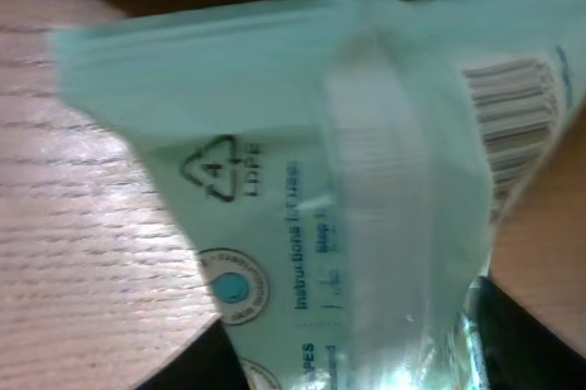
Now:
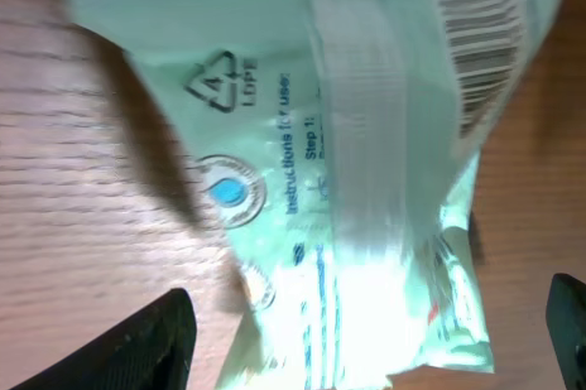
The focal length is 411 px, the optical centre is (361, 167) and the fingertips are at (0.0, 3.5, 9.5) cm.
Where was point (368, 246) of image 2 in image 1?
[387, 346]
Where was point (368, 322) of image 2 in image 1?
out of view
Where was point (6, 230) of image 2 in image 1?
out of view
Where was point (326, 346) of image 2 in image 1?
out of view
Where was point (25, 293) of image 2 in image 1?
[10, 367]
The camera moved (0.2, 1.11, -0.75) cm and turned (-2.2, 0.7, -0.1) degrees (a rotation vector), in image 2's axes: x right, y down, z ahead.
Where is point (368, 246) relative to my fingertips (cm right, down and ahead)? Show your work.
Match in image 1: (387, 346)
Lens distortion: small
Corrected for the turn = (387, 346) rotated by (2.2, -0.7, 0.1) degrees = (381, 327)
Disparity in y = 327 - 246 = 81 px
Pixels from centre = 327 - 167 = 160 px
Depth = (focal length · move down - pixels from centre · move ahead) / disparity = (411 · 1.11 - 160 · (-0.75)) / 81 = (456.21 - (-120)) / 81 = 576.21 / 81 = 7.1 cm
Right of the camera = (x - centre x) · depth / focal length = (368 - 361) · 7.1 / 411 = 0.1 cm
Down from the camera = (y - centre y) · depth / focal length = (246 - 167) · 7.1 / 411 = 1.4 cm
From the fingertips = (right, down, depth) - fingertips = (0.1, 1.4, 7.1) - (0.0, 3.5, 9.5) = (0.1, -2.1, -2.4) cm
Would the fingertips close on that exact spot? no
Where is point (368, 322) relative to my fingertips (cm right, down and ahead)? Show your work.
Match in image 1: out of view, so can't triangulate
Depth ≈ 8.6 cm
Right of the camera = (x - centre x) · depth / focal length = (368 - 361) · 8.6 / 411 = 0.1 cm
Down from the camera = (y - centre y) · depth / focal length = (322 - 167) · 8.6 / 411 = 3.2 cm
From the fingertips = (right, down, depth) - fingertips = (0.1, 3.2, 8.6) - (0.0, 3.5, 9.5) = (0.1, -0.3, -0.9) cm
Would the fingertips close on that exact spot? yes
